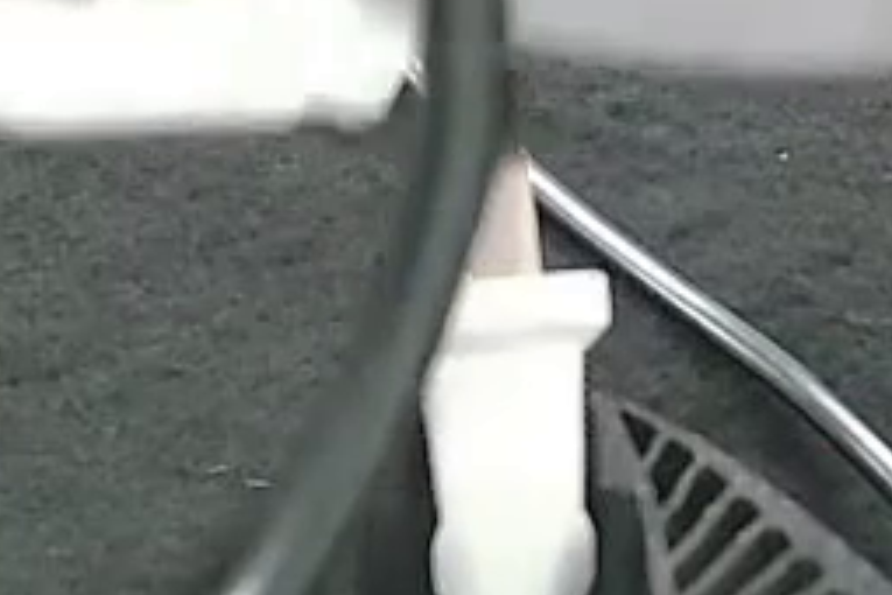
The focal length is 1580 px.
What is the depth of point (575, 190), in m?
0.214
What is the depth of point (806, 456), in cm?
19.7
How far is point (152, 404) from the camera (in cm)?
18.8
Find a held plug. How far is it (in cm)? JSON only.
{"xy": [508, 547], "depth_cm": 11.7}
